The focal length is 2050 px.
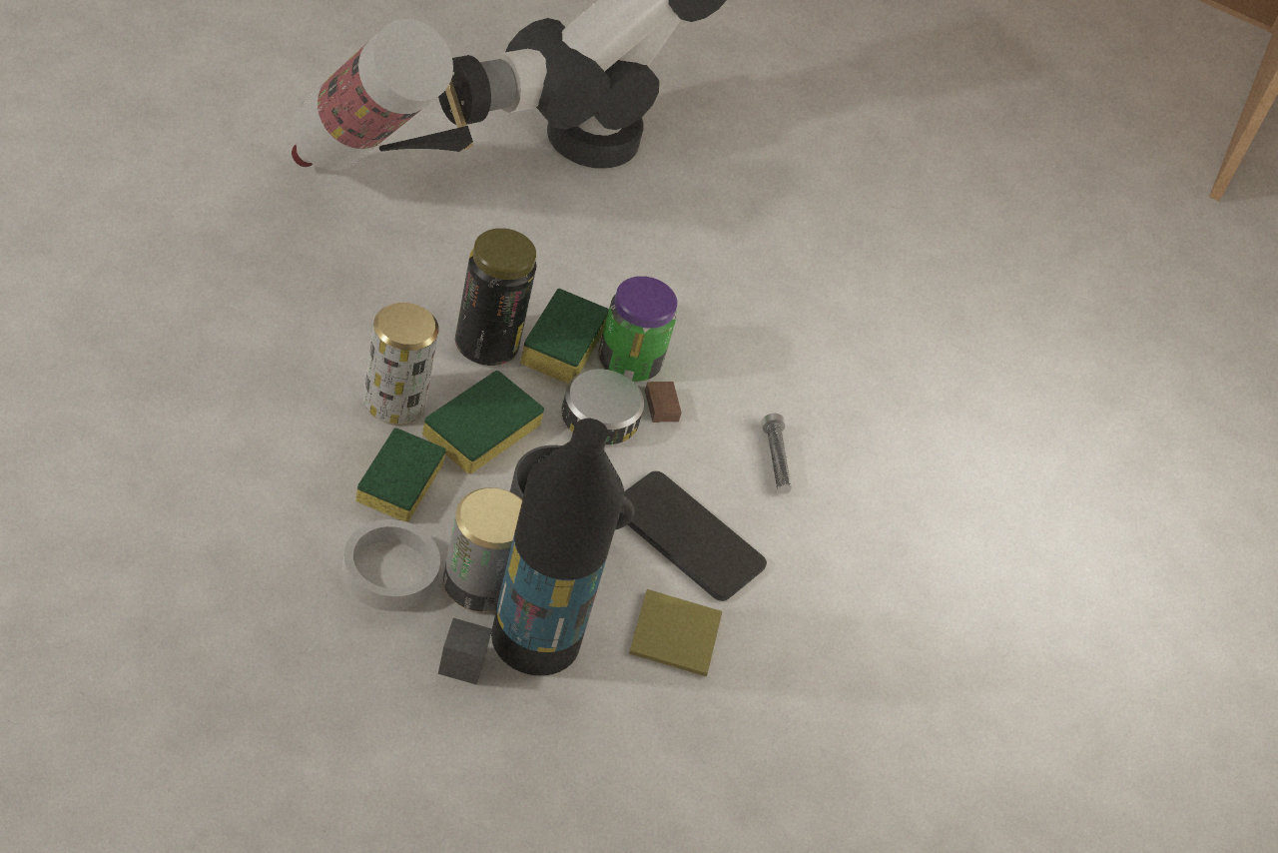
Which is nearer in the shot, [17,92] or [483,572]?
[483,572]

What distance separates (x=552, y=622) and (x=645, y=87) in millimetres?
771

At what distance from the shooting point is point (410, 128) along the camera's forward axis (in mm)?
2449

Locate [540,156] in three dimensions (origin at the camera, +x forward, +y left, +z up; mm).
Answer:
(2461, 118, 324)

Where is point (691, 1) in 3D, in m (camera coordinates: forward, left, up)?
(2.339, -0.060, 0.484)

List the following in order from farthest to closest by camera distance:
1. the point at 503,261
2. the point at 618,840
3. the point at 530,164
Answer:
the point at 530,164 > the point at 503,261 > the point at 618,840

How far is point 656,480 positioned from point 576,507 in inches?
14.37

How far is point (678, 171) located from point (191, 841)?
1.07 meters

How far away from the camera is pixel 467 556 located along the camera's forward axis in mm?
1945

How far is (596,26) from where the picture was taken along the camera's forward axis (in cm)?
232.7

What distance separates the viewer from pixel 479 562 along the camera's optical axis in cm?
194.4

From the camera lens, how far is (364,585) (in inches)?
77.59

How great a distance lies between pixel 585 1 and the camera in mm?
2676

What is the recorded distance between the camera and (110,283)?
7.204 ft

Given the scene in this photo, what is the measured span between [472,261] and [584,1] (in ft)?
2.20

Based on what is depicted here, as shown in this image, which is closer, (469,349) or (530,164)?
(469,349)

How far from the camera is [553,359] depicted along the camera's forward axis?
2.21 metres
